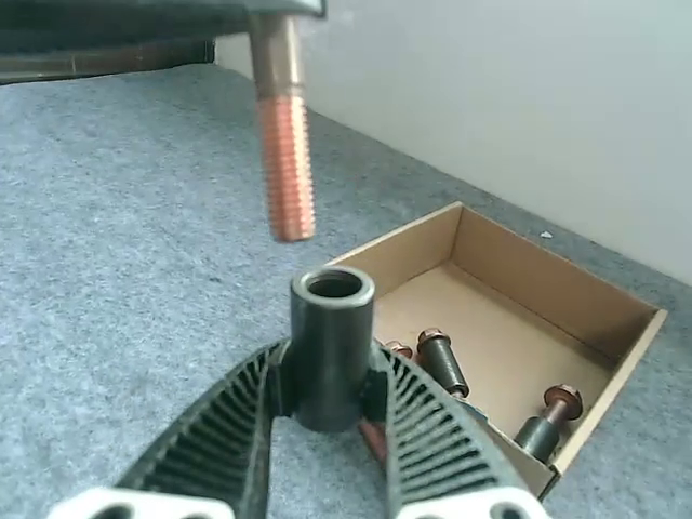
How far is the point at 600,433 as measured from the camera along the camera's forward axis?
0.27 metres

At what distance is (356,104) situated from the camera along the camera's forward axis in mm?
578

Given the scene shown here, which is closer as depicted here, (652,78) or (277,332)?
(277,332)

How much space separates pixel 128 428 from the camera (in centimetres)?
23.2

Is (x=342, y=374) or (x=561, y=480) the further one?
(x=561, y=480)

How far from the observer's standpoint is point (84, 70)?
0.61 meters

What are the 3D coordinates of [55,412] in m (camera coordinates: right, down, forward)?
(-0.145, 0.073, 0.233)

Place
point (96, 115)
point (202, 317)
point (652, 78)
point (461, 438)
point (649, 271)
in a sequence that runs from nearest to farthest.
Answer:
point (461, 438), point (202, 317), point (652, 78), point (649, 271), point (96, 115)

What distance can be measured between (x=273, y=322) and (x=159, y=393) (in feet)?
0.26

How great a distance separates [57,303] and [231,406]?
0.25 meters

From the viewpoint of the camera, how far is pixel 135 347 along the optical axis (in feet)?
0.89

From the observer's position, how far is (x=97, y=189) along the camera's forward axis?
1.314 ft

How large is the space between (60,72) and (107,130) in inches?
6.89

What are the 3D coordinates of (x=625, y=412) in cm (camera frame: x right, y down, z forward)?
(15.6, 8.9, 28.6)

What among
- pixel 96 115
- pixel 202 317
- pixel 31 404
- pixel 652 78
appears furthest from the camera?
pixel 96 115

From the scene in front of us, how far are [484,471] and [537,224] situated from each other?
1.362ft

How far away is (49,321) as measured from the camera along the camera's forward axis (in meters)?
0.28

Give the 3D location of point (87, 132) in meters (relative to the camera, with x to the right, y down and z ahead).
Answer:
(-0.268, -0.126, 0.484)

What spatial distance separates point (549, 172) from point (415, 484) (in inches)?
16.87

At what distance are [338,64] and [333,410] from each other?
0.53m

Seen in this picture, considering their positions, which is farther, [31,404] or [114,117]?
[114,117]

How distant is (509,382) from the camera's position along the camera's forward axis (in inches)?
11.47

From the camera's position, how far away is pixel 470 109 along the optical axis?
0.49m
